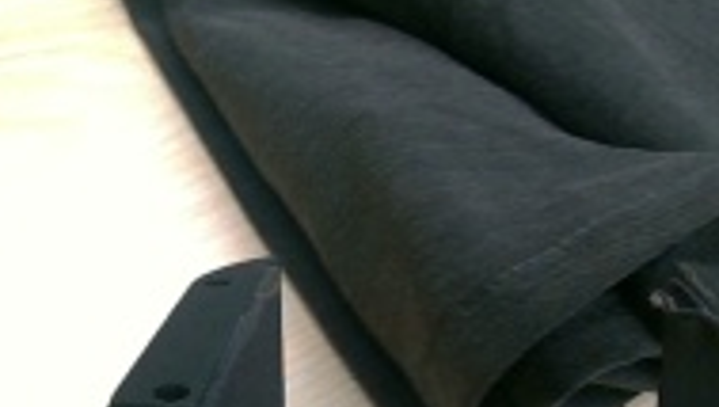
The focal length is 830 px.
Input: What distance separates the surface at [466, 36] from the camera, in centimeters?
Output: ~17.5 cm
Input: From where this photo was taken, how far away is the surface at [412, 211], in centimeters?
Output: ~13.7 cm
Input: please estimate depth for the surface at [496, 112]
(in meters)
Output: ~0.156 m
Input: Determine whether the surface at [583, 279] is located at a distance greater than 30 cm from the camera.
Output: No
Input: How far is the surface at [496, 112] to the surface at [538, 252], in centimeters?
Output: ~4.1 cm
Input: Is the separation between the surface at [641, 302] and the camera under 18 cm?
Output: Yes
